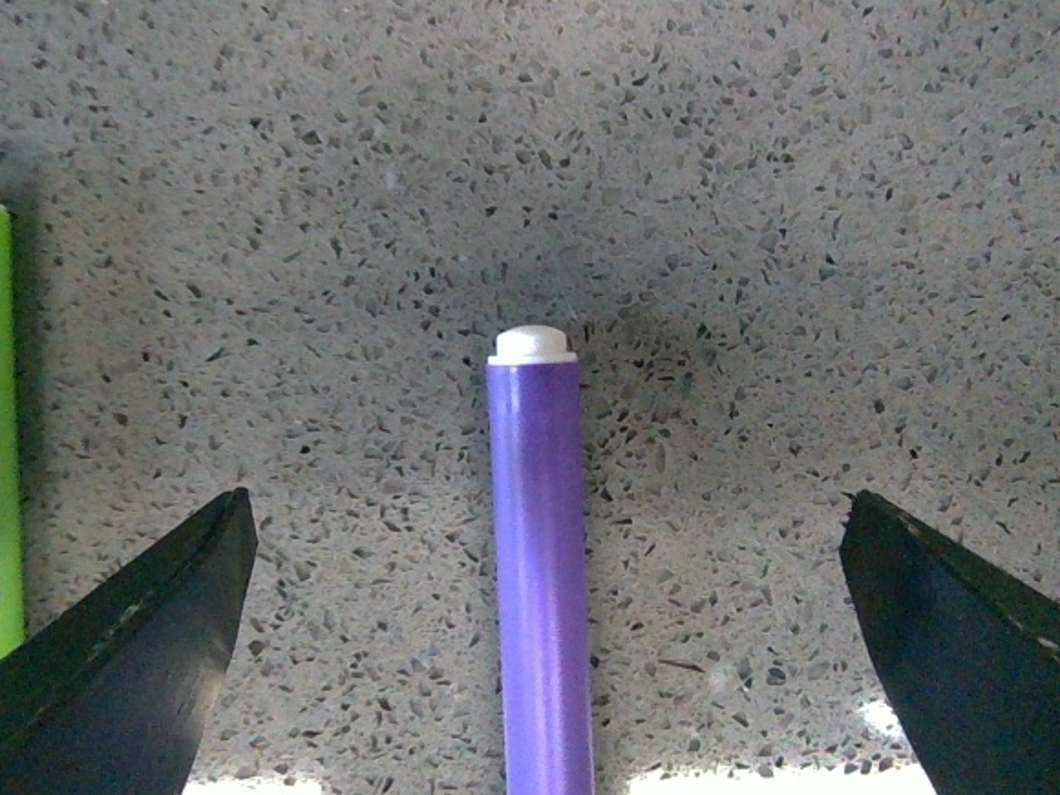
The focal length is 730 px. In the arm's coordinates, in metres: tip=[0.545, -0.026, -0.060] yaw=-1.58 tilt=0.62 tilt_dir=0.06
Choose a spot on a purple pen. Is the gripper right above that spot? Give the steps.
Purple pen: pixel (534, 373)
Where the gripper would land: (532, 507)
Offset right in the picture ≈ 0.000 m
Offset up in the picture ≈ 0.022 m
Picture right, in the arm's axes = (cos(yaw), sin(yaw)) = (cos(-1.58), sin(-1.58)) = (-0.009, -1.000)
Picture up, in the arm's axes = (-sin(yaw), cos(yaw)) = (1.000, -0.009)
Move = offset right × picture right + offset up × picture up = 0.000 × (-0.009, -1.000) + 0.022 × (1.000, -0.009) = (0.022, 0.000) m
Goal = tip + move = (0.545, -0.026) + (0.022, 0.000) = (0.567, -0.026) m
Distance to move = √(0.022² + 0.000²) = 0.022 m
Lined up (within 0.02 m)? 0.022 ≥ 0.02, so no
